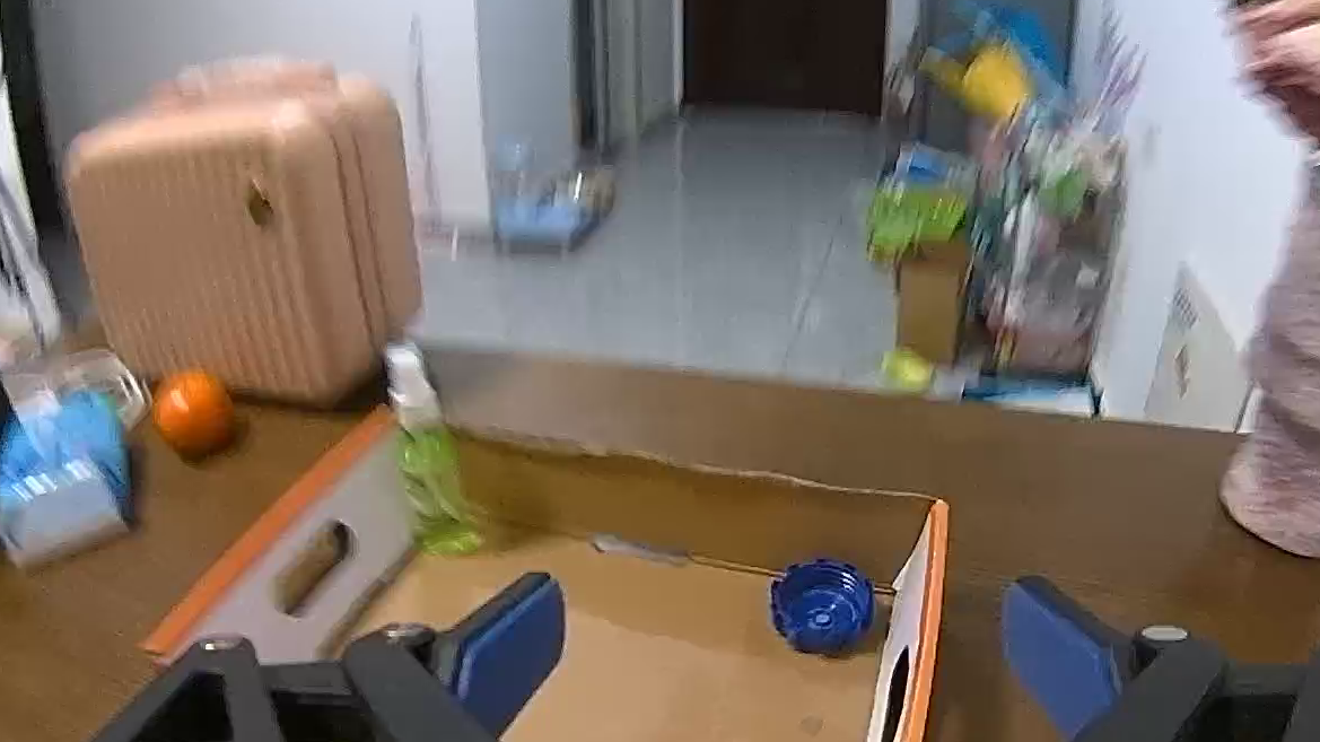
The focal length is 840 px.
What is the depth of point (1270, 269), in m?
1.00
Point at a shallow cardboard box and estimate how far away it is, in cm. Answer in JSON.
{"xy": [298, 569], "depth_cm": 37.8}
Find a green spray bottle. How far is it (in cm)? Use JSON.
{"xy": [427, 450], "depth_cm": 42.0}
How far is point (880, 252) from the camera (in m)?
2.74
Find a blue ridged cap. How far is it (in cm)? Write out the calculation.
Location: (821, 609)
Endpoints: (769, 607), (876, 607)
Span in pixels = 876 - 769 = 107 px
Actual span ~ 5.3 cm
Distance = focal length * actual span / span in pixels = 840 * 5.3 / 107 = 41.6 cm
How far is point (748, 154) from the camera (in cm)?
392.1
